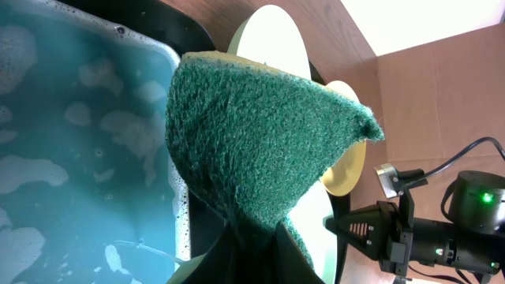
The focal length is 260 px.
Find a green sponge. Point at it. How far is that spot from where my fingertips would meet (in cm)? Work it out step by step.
Where the fingertips would meet: pixel (251, 233), depth ≈ 9.5 cm
Green sponge: pixel (263, 127), depth ≈ 7.7 cm
Forward = object depth − fingertip depth = 7.7 − 9.5 = -1.8 cm
Right of the fingertips ≈ 0.4 cm
Down from the fingertips ≈ -3.8 cm
Distance = √(forward² + right² + down²) = √((-1.8)² + 0.4² + (-3.8)²) = 4.2 cm
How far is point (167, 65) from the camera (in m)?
0.20
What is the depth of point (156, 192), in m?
0.18
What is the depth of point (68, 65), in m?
0.14
